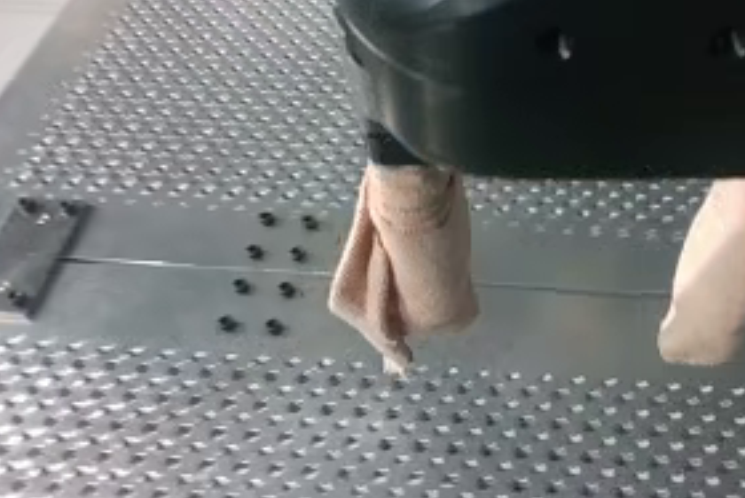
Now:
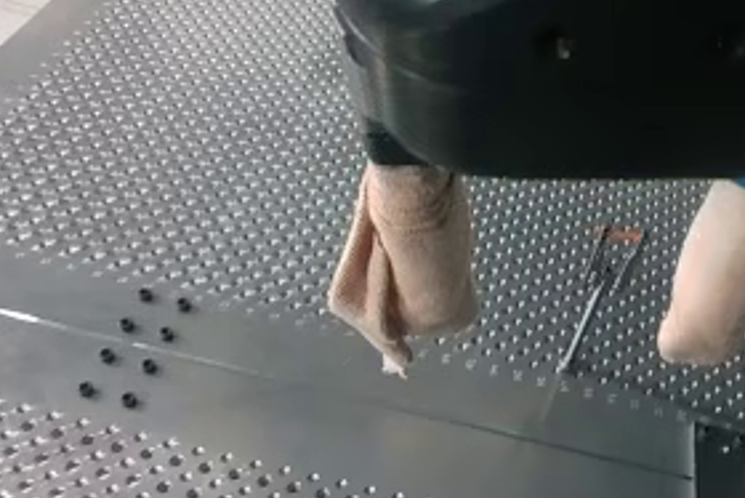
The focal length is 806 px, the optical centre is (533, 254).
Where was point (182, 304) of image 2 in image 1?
[307, 222]
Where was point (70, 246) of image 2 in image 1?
[178, 184]
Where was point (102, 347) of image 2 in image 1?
[233, 278]
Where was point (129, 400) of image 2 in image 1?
[273, 327]
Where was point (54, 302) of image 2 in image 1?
[174, 242]
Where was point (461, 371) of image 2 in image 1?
[614, 241]
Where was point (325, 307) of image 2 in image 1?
hidden
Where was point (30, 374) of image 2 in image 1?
[167, 317]
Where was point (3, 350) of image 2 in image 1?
[134, 298]
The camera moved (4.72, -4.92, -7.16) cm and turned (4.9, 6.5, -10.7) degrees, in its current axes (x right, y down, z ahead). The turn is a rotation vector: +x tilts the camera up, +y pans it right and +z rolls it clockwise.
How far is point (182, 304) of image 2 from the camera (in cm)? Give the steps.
Match in image 1: (307, 222)
Lens distortion: small
Without the rotation = (307, 222) rotated by (-4.9, -6.5, 10.7) degrees = (210, 239)
Parallax in y = 239 - 304 = -65 px
Pixels from centre = 239 - 254 = -15 px
Depth = (focal length · move down - pixels from centre · move ahead) / parallax = (806 · (-4.92) - (-15) · (-7.16)) / (-65) = (-3965.52 - 107.4) / (-65) = -4072.92 / (-65) = 62.7 cm
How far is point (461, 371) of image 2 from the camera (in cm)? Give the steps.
Match in image 1: (614, 241)
Lens distortion: small
Without the rotation = (614, 241) rotated by (-4.9, -6.5, 10.7) degrees = (517, 316)
Parallax in x = 517 - 461 = 56 px
Pixels from centre = 517 - 533 = -16 px
Depth = (focal length · move right - pixels from centre · move ahead) / parallax = (806 · 4.72 - (-16) · (-7.16)) / 56 = (3804.32 - 114.56) / 56 = 3689.76 / 56 = 65.9 cm
